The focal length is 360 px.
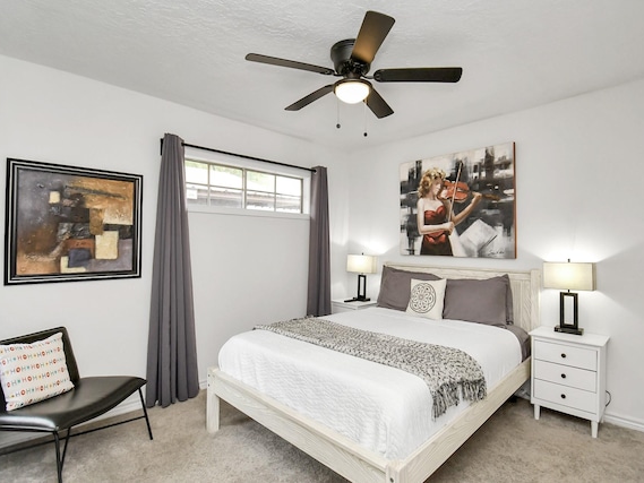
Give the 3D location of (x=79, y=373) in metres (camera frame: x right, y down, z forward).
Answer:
(-1.83, 1.00, 2.79)

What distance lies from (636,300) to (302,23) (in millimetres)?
3104

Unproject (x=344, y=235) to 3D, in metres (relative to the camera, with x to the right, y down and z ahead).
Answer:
(0.31, -0.08, 4.86)

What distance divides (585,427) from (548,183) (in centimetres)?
198

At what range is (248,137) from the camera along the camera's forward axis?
3.88 m

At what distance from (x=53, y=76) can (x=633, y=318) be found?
4.75 m

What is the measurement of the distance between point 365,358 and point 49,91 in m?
2.96

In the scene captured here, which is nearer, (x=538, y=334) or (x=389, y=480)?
(x=389, y=480)

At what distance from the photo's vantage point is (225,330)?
3669mm

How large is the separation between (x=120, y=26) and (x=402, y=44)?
1.71 m

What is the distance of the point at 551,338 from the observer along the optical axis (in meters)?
2.71

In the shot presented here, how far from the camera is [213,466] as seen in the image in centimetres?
224

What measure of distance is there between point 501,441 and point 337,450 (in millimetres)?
1402

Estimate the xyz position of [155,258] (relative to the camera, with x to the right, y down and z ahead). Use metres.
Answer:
(-1.43, 0.15, 3.15)

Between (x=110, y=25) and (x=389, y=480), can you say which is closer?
(x=389, y=480)

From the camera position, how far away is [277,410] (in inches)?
84.0

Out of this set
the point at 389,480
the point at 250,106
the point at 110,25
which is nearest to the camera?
the point at 389,480

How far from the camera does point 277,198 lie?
4230mm

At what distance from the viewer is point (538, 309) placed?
3141 mm

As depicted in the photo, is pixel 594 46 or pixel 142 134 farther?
pixel 142 134

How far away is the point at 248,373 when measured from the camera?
2451 mm

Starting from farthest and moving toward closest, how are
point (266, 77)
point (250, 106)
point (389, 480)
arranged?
point (250, 106)
point (266, 77)
point (389, 480)

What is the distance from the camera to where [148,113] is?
126 inches
